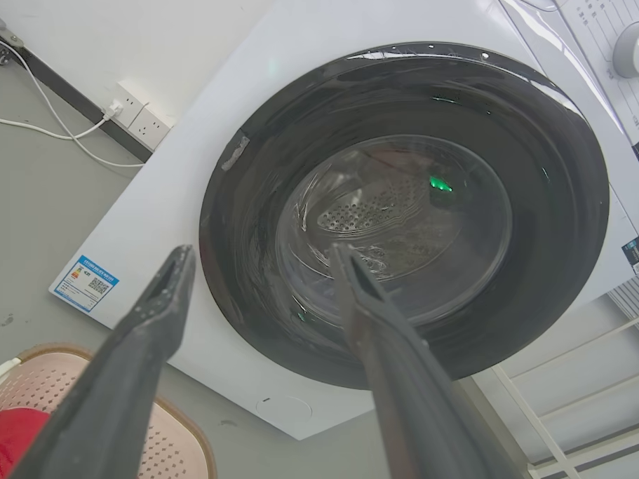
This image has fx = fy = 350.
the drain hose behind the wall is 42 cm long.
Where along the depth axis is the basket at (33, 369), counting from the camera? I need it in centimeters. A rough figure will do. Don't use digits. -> thirty-eight centimetres
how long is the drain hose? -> 42 cm
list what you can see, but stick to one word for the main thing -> washer
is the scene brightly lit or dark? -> brightly lit
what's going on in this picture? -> a gripper is held in front of a white front-loading washing machine with a dark round door, with a pink basket holding something red on the floor nearby.
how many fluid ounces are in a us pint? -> 16 fluid ounces
